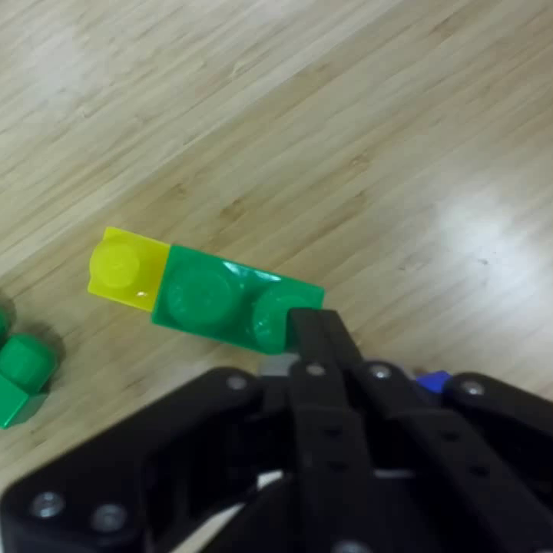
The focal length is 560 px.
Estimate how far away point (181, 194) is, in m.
0.29
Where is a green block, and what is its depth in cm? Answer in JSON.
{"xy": [224, 300], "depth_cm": 20.8}
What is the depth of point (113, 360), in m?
0.29
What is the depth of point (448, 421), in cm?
10.2
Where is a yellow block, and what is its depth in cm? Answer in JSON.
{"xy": [129, 256], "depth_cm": 23.4}
